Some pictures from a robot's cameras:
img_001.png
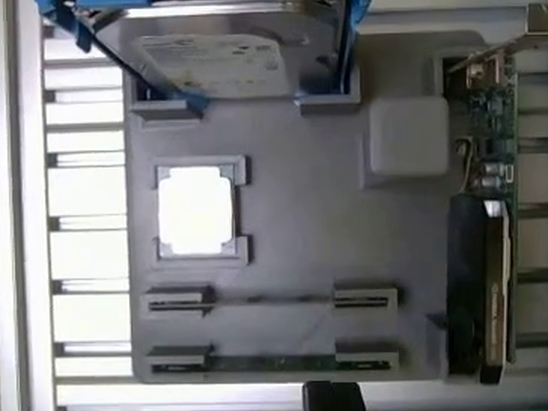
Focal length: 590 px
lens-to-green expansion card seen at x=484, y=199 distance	29 cm
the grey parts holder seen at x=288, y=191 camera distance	36 cm
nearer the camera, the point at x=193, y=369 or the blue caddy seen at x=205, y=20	The blue caddy seen at x=205, y=20
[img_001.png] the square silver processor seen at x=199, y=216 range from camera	35 cm
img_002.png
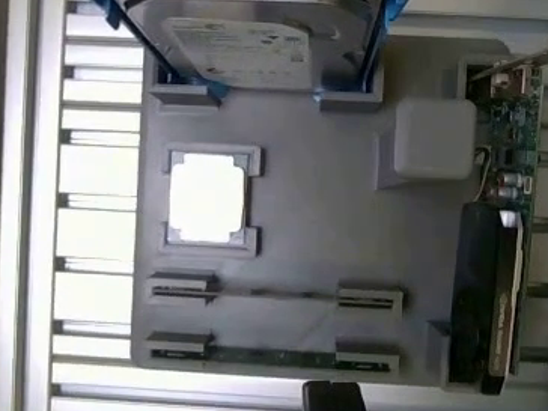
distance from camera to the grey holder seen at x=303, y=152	35 cm
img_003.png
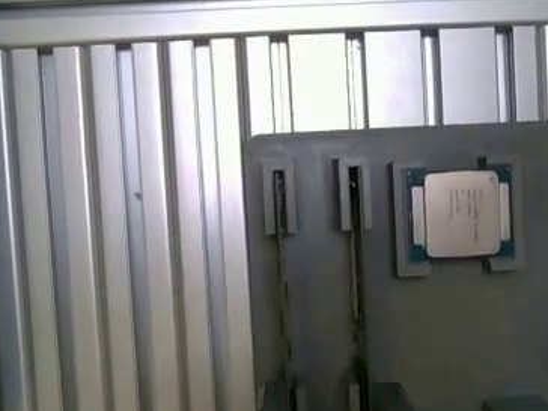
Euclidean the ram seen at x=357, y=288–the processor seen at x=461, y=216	6 cm
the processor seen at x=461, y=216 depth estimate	29 cm
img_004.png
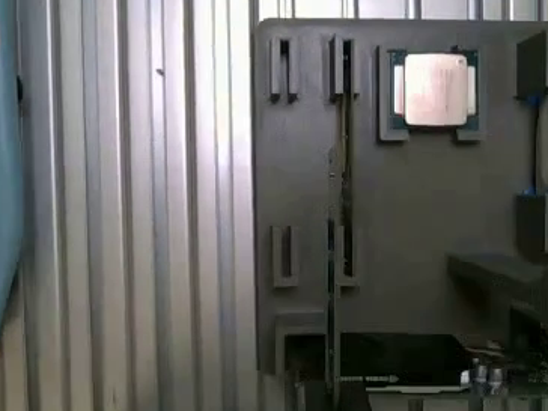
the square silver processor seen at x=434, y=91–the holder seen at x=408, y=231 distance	9 cm
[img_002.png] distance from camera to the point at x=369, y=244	35 cm
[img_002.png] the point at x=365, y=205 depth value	35 cm
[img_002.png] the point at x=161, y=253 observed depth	36 cm
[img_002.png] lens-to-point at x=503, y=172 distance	28 cm
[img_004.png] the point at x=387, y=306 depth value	36 cm
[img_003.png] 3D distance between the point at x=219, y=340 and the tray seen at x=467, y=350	13 cm
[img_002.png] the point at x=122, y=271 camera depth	37 cm
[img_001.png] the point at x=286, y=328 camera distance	35 cm
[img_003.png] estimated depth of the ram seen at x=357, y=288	30 cm
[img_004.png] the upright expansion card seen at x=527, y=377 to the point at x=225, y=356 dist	18 cm
